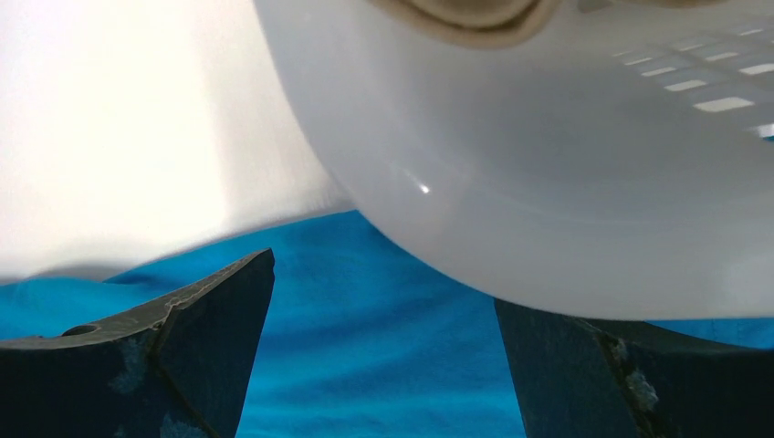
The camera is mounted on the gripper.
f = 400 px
* **gripper tip distance to the teal cloth at 365,301 (cm):** 3
